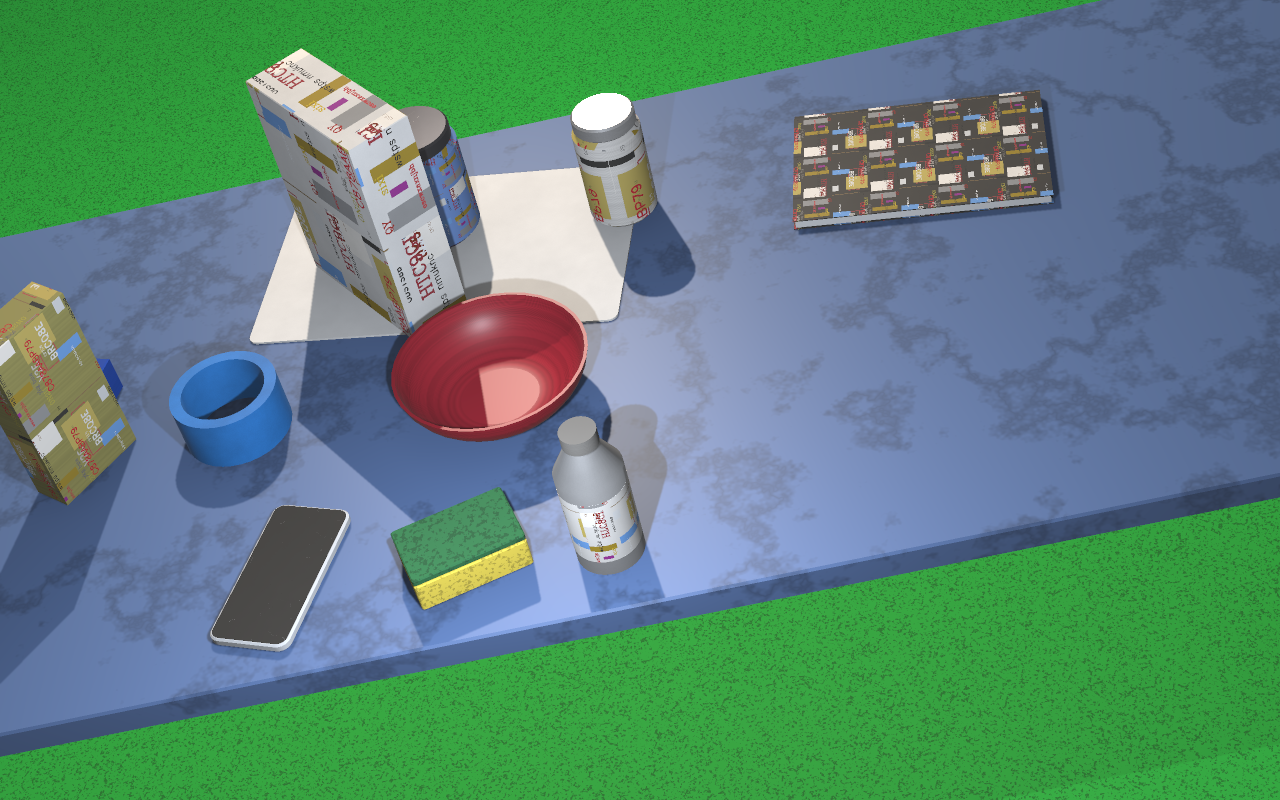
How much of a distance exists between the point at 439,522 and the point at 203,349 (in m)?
0.40

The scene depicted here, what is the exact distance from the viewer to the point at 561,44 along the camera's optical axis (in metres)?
3.81

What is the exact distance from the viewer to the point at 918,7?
3.68 meters

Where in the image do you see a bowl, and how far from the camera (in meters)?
[490,366], 1.797 meters

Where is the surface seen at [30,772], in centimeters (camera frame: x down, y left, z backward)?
(50.9, 83.3, -276.4)

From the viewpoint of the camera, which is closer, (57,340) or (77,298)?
(57,340)

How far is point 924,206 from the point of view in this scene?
1837 millimetres

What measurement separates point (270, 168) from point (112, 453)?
6.430 feet

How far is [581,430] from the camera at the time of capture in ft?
5.01

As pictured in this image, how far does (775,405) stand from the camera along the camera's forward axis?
1.70 metres

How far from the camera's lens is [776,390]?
5.627ft

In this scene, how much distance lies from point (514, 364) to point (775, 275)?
0.25 meters

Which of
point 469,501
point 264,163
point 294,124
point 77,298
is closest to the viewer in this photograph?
point 469,501

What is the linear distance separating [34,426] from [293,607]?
0.954 feet

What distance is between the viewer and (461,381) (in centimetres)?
179.0

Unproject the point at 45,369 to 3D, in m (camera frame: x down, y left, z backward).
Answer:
(-0.026, 0.503, -1.709)

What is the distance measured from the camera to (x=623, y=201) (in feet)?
6.17
